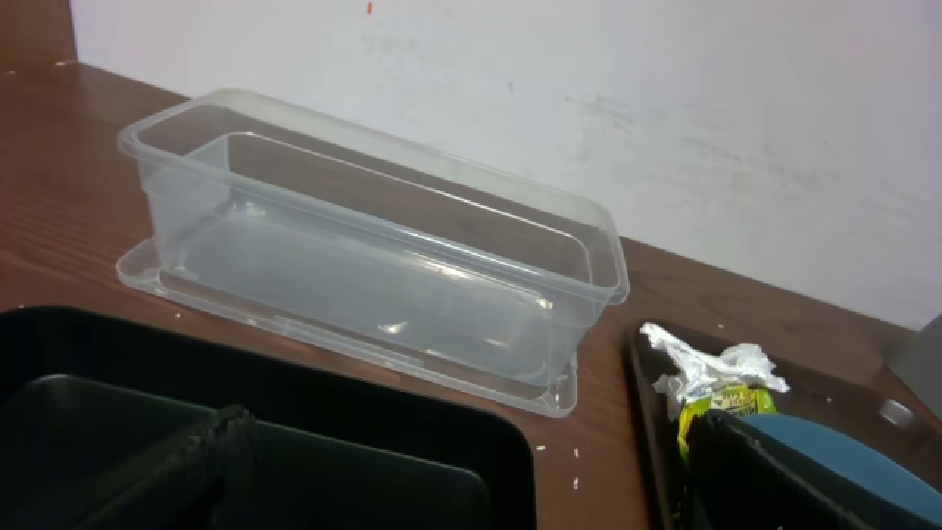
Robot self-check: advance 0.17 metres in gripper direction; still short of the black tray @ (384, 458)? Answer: no
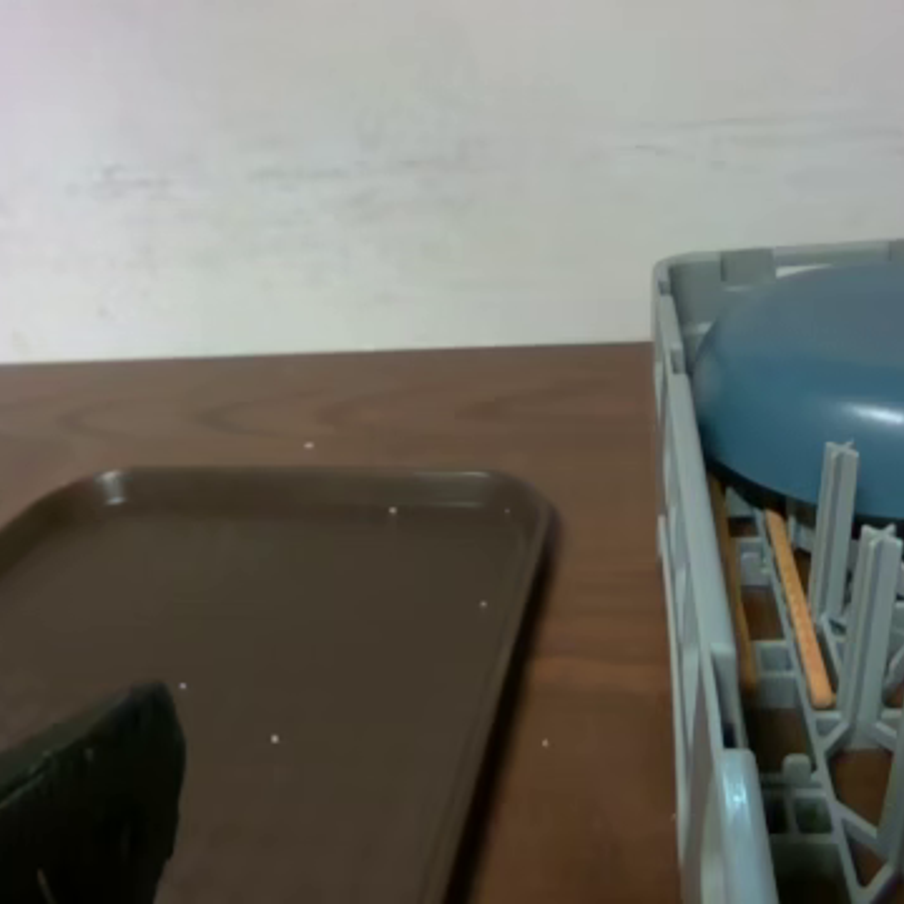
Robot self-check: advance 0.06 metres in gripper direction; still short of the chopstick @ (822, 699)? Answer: yes
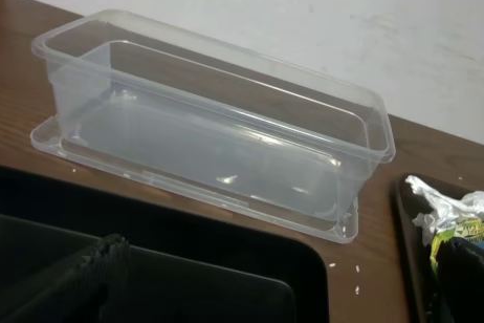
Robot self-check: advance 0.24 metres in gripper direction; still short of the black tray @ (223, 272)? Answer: no
